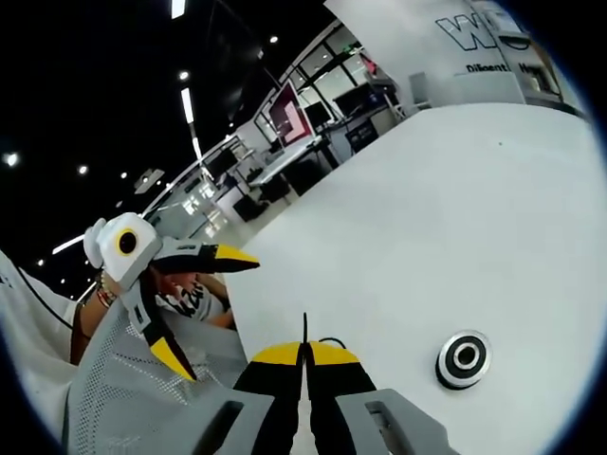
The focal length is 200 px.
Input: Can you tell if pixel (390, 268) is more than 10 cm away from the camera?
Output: yes
